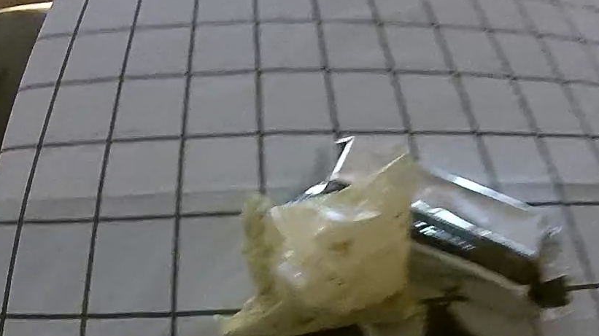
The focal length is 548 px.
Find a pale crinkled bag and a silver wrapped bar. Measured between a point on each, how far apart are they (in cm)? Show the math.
Pale crinkled bag: pixel (336, 256), depth ≈ 17.8 cm
Silver wrapped bar: pixel (482, 241), depth ≈ 22.3 cm
Offset in the image plane ≈ 6.5 cm
Depth offset = 22.3 - 17.8 = 4.5 cm
Distance = √(offset in the image plane² + depth offset²) = √(6.5² + 4.5²) = 7.9 cm
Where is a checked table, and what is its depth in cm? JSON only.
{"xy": [380, 30], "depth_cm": 32.5}
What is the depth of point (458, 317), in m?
0.222
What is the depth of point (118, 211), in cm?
24.4
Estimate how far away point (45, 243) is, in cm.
23.3
